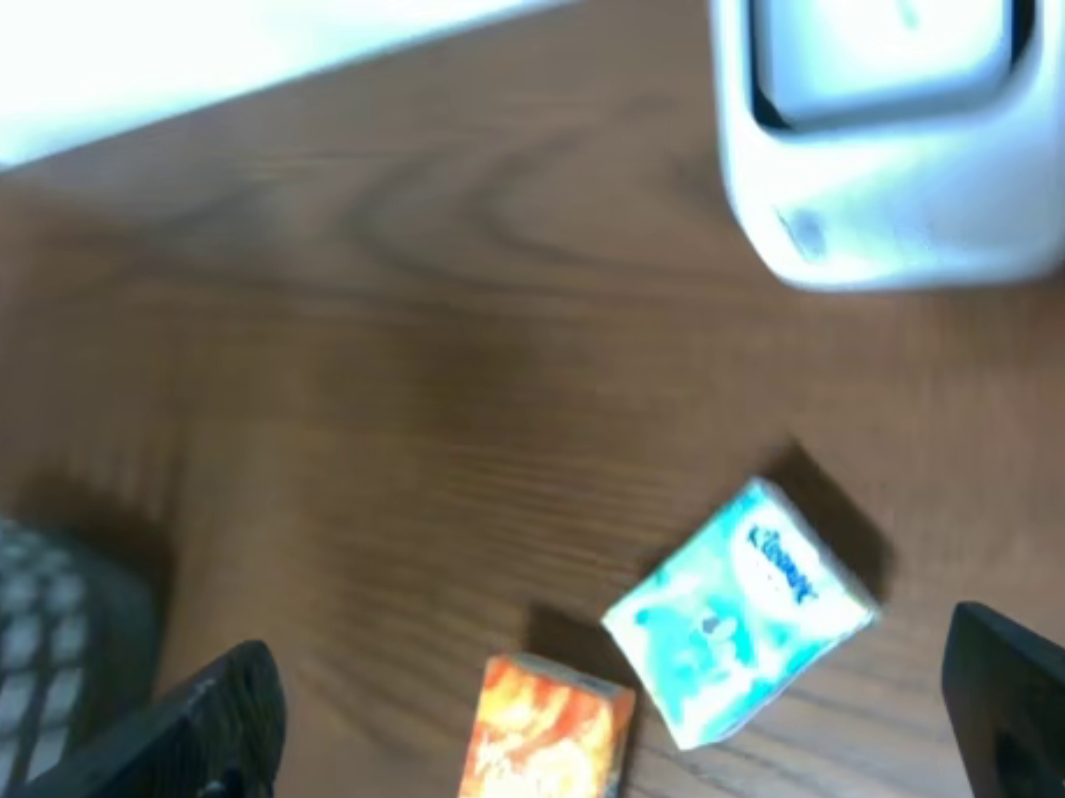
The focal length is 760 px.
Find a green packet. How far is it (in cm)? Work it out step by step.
Location: (748, 604)
Edge pixels: (648, 689), (820, 543)
Size in the image = sqrt((820 - 648)^2 + (689 - 543)^2) = 226 px
Physical size: about 7.2 cm
Distance = focal length * physical size / size in the image = 760 * 7.2 / 226 = 24.2 cm
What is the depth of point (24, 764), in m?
0.371
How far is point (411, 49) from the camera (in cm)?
40.2
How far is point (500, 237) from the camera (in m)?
0.346
